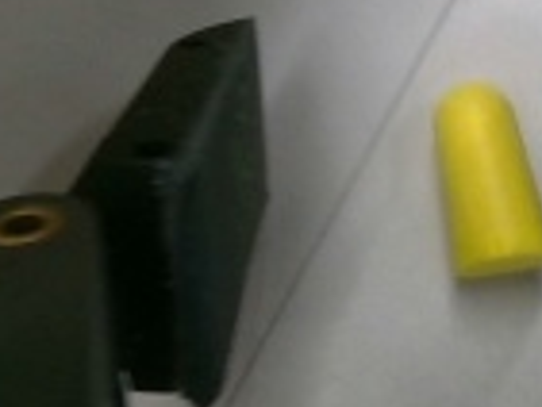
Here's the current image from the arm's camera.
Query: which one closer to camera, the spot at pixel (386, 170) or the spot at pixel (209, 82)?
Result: the spot at pixel (209, 82)
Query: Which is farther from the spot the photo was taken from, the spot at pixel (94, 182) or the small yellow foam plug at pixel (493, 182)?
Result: the small yellow foam plug at pixel (493, 182)
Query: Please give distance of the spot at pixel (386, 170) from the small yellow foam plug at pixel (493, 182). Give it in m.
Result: 0.016 m
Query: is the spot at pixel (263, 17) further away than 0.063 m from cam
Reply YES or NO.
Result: YES
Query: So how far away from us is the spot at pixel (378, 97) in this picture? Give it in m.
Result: 0.111 m
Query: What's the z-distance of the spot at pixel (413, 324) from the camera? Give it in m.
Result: 0.103 m
